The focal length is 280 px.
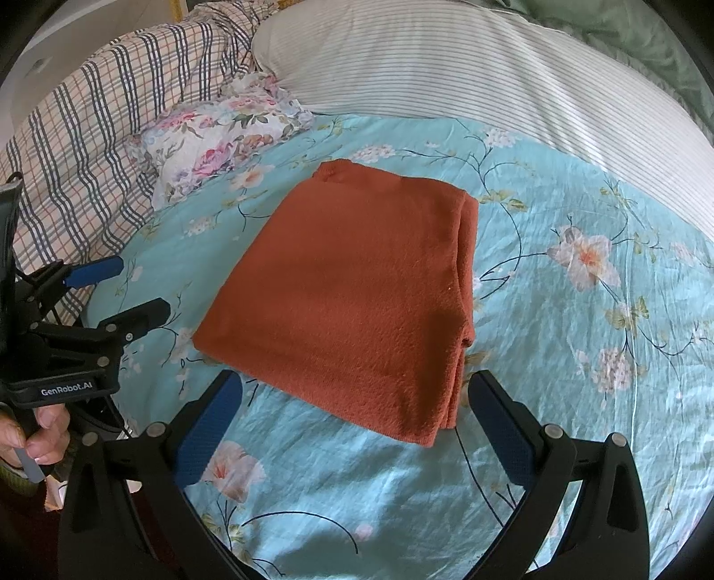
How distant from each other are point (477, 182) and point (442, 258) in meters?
0.197

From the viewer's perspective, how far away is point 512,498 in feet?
0.390

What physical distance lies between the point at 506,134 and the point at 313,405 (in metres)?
0.524

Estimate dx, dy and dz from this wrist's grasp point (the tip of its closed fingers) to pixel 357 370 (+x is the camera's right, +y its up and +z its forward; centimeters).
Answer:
(0.1, -1.7, 6.0)

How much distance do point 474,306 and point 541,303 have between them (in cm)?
7.4

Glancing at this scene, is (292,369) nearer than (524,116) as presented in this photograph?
Yes

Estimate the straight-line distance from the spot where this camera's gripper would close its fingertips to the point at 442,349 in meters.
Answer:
0.076

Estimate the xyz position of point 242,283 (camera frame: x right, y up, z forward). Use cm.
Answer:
(-10.7, 1.2, 24.5)

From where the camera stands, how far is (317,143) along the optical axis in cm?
49.0

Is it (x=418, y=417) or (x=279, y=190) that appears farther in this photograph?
(x=279, y=190)

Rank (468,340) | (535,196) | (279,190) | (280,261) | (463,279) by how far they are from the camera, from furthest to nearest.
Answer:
(279,190)
(535,196)
(280,261)
(463,279)
(468,340)

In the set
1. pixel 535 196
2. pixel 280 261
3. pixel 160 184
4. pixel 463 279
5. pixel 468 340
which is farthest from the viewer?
pixel 160 184

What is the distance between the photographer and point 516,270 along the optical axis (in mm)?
262

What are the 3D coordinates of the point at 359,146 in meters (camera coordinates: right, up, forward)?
(0.009, 0.273, 0.449)

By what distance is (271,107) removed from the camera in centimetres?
53.5

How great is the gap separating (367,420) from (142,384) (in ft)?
0.796

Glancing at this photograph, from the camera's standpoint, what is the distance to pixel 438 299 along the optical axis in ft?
0.672

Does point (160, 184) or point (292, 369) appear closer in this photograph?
point (292, 369)

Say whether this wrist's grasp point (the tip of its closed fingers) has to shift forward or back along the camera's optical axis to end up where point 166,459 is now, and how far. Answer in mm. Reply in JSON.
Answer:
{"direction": "back", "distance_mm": 74}

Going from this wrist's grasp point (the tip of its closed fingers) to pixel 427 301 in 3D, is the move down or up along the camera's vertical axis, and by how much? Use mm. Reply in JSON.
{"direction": "up", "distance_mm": 32}

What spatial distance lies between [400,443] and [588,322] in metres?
0.208

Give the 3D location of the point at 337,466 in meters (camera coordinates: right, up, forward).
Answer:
(-0.012, -0.120, 0.166)

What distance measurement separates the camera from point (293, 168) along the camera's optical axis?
45.3 centimetres

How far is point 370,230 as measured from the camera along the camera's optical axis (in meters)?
0.271

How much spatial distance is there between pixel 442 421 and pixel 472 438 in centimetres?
2.7

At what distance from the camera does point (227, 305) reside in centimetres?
23.6

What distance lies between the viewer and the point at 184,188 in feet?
1.608
